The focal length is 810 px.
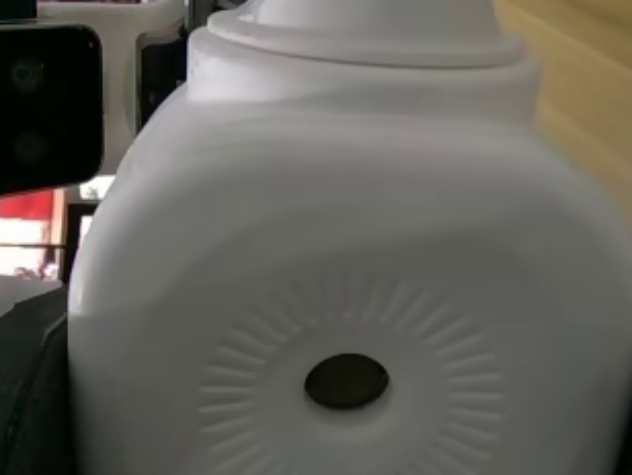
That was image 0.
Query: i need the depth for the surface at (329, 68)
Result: Roughly 7cm.
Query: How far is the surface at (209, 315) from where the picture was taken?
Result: Roughly 7cm.
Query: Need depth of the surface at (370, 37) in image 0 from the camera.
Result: Roughly 7cm.
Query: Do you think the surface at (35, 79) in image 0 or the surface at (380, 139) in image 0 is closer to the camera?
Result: The surface at (380, 139) in image 0.
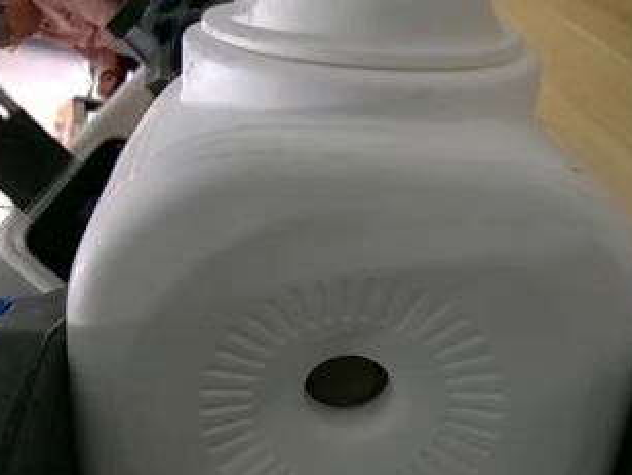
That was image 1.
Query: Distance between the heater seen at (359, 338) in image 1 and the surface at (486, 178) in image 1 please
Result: Roughly 2cm.
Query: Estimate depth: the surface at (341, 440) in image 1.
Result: Roughly 8cm.
